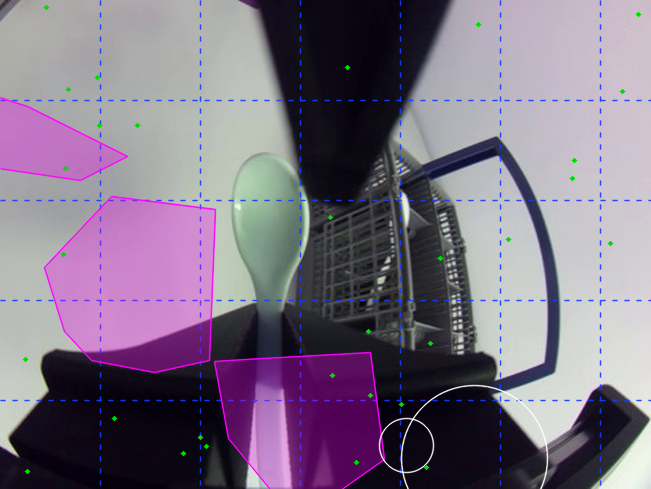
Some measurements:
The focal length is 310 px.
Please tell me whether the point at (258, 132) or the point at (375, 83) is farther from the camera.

point at (258, 132)

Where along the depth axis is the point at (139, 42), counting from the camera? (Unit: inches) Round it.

9

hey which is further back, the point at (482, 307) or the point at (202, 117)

point at (482, 307)

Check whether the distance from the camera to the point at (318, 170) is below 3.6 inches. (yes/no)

no

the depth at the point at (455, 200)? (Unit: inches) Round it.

29

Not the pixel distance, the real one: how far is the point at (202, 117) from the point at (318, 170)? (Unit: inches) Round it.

8

